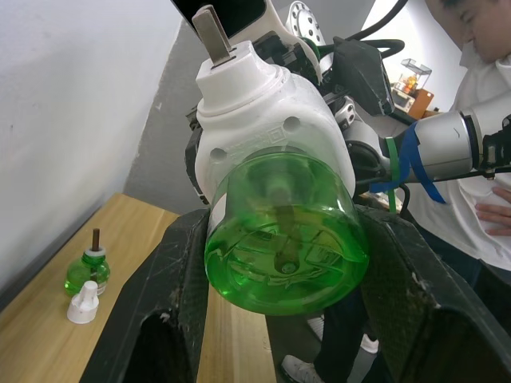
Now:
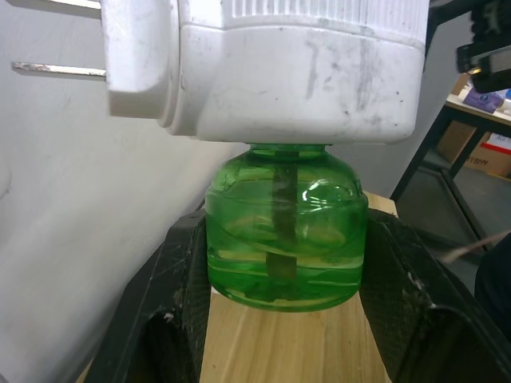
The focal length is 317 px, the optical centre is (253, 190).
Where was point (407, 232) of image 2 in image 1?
on the gripper
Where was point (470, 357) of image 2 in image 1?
on the gripper
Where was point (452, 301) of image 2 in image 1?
on the gripper
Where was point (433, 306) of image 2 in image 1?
on the gripper
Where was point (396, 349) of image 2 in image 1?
on the gripper
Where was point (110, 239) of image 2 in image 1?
out of view
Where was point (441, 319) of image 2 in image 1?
on the gripper
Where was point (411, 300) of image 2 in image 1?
on the gripper
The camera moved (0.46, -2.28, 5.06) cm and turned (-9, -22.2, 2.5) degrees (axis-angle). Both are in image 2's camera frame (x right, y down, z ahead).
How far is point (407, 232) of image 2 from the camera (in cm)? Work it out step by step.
Match in image 1: it moves with the camera, so can't triangulate
Estimated depth ≈ 7.3 cm
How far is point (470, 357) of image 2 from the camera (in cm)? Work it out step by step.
Match in image 1: it moves with the camera, so can't triangulate
Estimated depth ≈ 5.3 cm
